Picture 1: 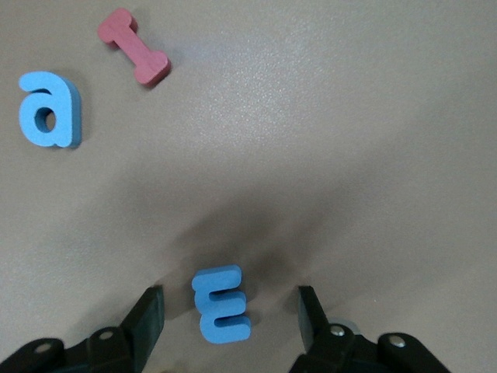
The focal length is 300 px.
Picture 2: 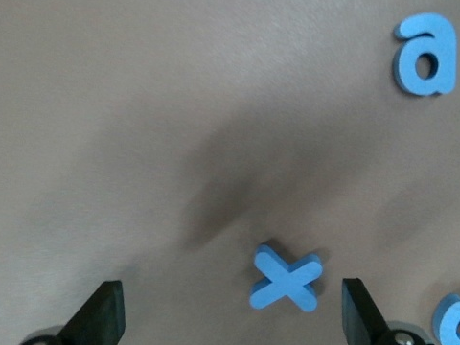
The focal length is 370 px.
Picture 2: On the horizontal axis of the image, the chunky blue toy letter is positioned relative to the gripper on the right.
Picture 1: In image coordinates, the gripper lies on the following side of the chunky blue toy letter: right.
